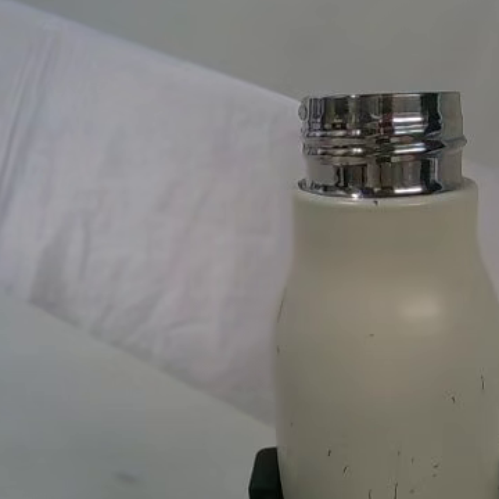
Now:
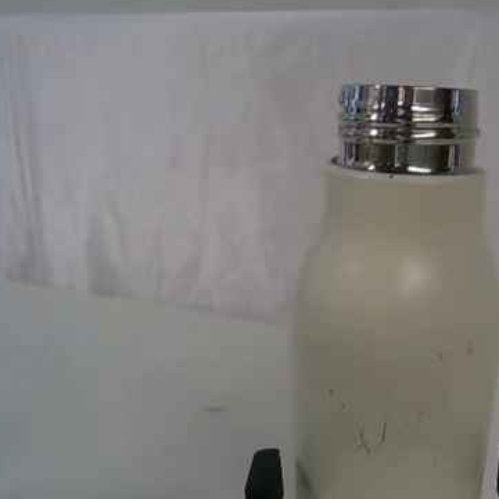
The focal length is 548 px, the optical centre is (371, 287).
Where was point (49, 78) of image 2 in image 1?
[71, 85]
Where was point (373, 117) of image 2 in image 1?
moved
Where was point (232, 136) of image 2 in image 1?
[230, 200]
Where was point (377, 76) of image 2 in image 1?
hidden
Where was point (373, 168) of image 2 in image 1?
moved
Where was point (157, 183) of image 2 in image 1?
[140, 218]
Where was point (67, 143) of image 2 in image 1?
[64, 149]
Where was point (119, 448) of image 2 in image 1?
[11, 496]
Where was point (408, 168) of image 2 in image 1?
moved
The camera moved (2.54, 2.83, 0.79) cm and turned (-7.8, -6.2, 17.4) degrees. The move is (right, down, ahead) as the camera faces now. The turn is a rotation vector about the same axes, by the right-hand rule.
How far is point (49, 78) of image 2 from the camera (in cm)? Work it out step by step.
Match in image 1: (71, 85)
Lens distortion: small
Without the rotation = (71, 85) rotated by (7.8, 6.2, -17.4) degrees = (75, 103)
Shift in x = 75 - 49 = 26 px
Pixels from centre = 75 - 371 = -296 px
Depth = (focal length * move right - pixels from centre * move ahead) / shift = (548 * 2.54 - (-296) * 0.79) / 26 = (1391.92 - (-233.84)) / 26 = 1625.76 / 26 = 62.5 cm
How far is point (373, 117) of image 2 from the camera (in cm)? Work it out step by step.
Match in image 1: it moved, so can't triangulate
Estimated depth: about 14.2 cm
